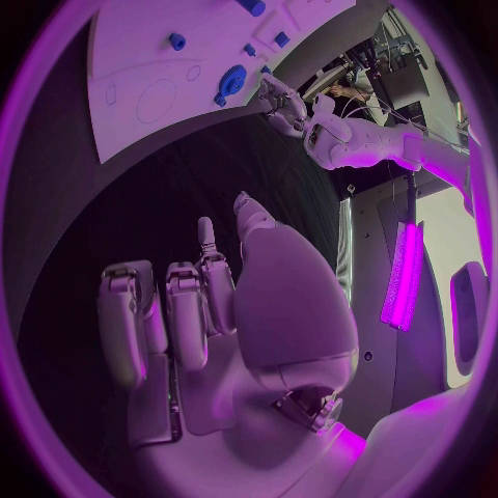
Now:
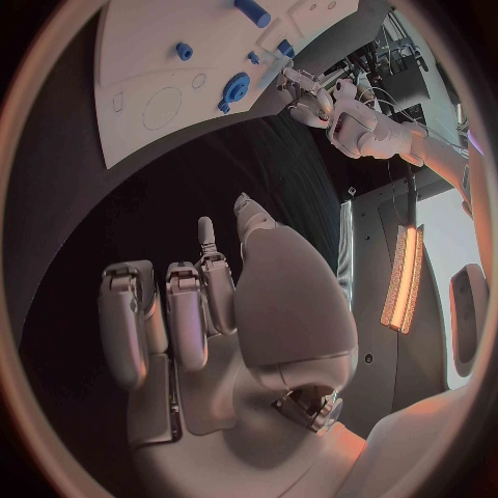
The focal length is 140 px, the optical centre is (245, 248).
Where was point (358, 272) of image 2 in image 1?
[357, 270]
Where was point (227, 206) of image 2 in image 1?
[227, 205]
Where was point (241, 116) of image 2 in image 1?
[238, 111]
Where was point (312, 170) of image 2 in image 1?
[311, 168]
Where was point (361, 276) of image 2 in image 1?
[360, 274]
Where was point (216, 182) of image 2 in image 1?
[214, 179]
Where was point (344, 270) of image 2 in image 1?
[344, 269]
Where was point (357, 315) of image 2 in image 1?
[357, 314]
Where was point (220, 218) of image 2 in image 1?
[219, 216]
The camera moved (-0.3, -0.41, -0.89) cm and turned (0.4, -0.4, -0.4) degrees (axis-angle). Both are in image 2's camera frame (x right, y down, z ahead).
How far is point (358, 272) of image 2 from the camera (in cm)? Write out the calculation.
In image 1: (357, 270)
Lens distortion: too large to triangulate
Depth by eye ~ 147.5 cm
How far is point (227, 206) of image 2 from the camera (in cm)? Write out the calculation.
In image 1: (227, 205)
Lens distortion: too large to triangulate
Depth by eye ~ 66.9 cm
